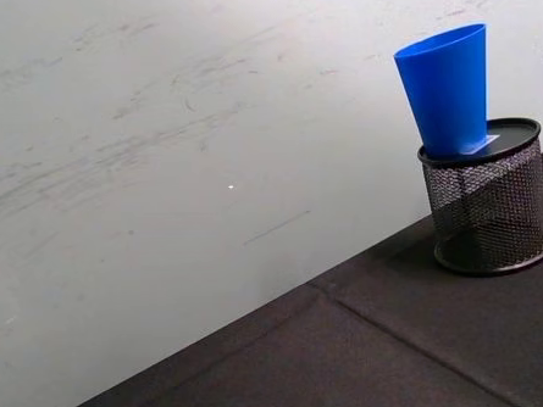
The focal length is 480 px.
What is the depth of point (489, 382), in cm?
28.7
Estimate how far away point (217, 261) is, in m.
0.732
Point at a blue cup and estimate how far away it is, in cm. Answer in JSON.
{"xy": [442, 68], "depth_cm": 33.4}
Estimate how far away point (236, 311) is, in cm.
77.0
